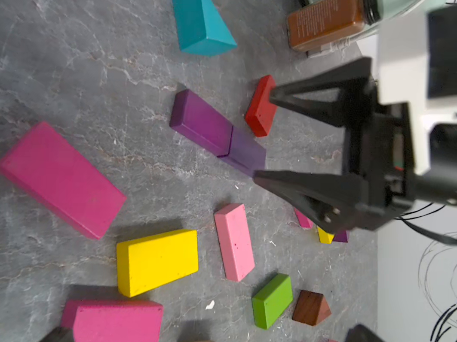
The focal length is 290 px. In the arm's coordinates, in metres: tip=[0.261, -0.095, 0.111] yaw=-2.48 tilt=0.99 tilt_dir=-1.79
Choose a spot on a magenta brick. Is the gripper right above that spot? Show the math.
Magenta brick: pixel (112, 331)
Going straight down, the gripper lands at: (68, 283)
Error right in the image ≈ 0.020 m
Error up in the image ≈ -0.026 m
Image right, in the arm's axes = (cos(yaw), sin(yaw)) = (cos(-2.48), sin(-2.48)) = (-0.789, -0.614)
Image up, in the arm's axes = (-sin(yaw), cos(yaw)) = (0.614, -0.789)
Move = error right · image right + error up · image up = 0.020 · (-0.789, -0.614) + (-0.026) · (0.614, -0.789) = (-0.032, 0.008) m
Goal = tip + move = (0.261, -0.095) + (-0.032, 0.008) = (0.229, -0.087) m
Length of the move = √((-0.032)² + 0.008²) = 0.033 m
Lined up (within 0.02 m)? 0.033 ≥ 0.02, so no
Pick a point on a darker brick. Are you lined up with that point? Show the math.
Darker brick: pixel (244, 149)
Going straight down, the gripper lands at: (68, 283)
Error right in the image ≈ 0.153 m
Error up in the image ≈ 0.090 m
Image right, in the arm's axes = (cos(yaw), sin(yaw)) = (cos(-2.48), sin(-2.48)) = (-0.789, -0.614)
Image up, in the arm's axes = (-sin(yaw), cos(yaw)) = (0.614, -0.789)
Move = error right · image right + error up · image up = 0.153 · (-0.789, -0.614) + 0.090 · (0.614, -0.789) = (-0.065, -0.165) m
Goal = tip + move = (0.261, -0.095) + (-0.065, -0.165) = (0.196, -0.260) m
Length of the move = √((-0.065)² + (-0.165)²) = 0.177 m
Lined up (within 0.02 m)? 0.177 ≥ 0.02, so no
